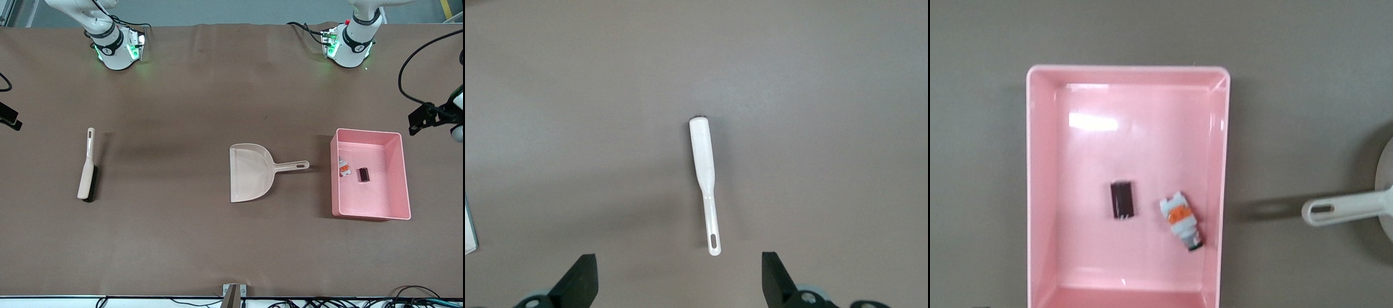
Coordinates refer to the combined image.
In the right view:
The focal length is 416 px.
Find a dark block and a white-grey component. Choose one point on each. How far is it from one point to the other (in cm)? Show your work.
Dark block: pixel (1125, 201), depth ≈ 59.2 cm
White-grey component: pixel (1182, 220), depth ≈ 58.1 cm
Difference in the image plane ≈ 8.4 cm
Depth difference = 59.2 - 58.1 = 1.1 cm
Straight-line distance = √(difference in the image plane² + depth difference²) = √(8.4² + 1.1²) = 8.5 cm
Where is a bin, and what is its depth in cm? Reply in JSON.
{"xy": [1128, 73], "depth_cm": 50.3}
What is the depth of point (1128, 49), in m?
0.59
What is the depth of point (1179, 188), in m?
0.60
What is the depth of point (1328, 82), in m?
0.58
